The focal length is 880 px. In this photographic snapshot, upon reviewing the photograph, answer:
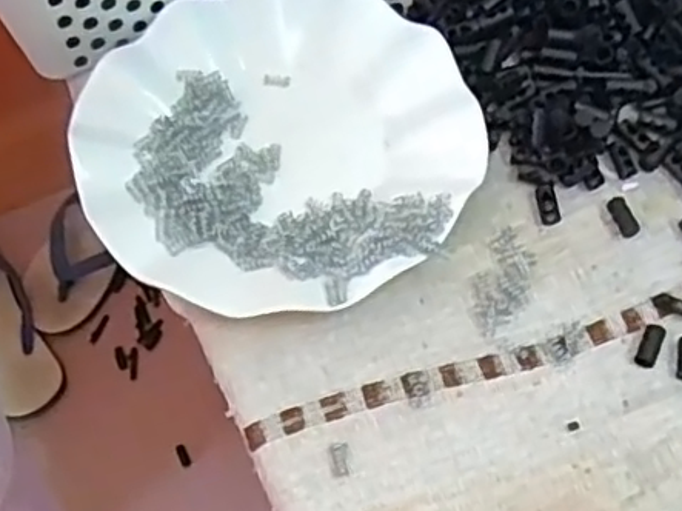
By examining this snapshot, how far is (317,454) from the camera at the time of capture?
36.2 cm

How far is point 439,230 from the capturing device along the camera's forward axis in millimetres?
385

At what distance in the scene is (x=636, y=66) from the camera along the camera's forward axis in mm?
436

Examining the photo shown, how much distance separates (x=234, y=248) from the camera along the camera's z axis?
397 mm

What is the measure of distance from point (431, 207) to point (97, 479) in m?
0.616

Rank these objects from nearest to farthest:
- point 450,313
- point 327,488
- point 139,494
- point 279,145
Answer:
point 327,488 < point 450,313 < point 279,145 < point 139,494

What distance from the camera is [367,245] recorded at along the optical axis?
382 millimetres

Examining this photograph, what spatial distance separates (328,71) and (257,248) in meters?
0.108

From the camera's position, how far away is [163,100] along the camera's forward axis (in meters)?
0.439

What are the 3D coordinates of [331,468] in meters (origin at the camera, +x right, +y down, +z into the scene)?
(-0.004, 0.087, 0.358)

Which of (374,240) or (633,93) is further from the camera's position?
(633,93)

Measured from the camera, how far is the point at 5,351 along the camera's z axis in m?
0.895

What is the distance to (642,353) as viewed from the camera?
37.5cm

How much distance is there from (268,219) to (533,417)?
148 millimetres

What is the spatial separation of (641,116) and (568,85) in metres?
0.038

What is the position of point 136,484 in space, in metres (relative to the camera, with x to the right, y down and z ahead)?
(-0.209, 0.234, 0.893)

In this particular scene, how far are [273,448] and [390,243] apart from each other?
3.93 inches

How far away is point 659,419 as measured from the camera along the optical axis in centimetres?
36.1

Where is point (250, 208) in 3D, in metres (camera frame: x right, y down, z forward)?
(-0.042, -0.022, 0.411)

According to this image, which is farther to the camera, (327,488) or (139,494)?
(139,494)

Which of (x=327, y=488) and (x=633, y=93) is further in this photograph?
(x=633, y=93)

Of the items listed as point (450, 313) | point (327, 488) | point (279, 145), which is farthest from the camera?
point (279, 145)

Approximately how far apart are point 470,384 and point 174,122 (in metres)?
0.189
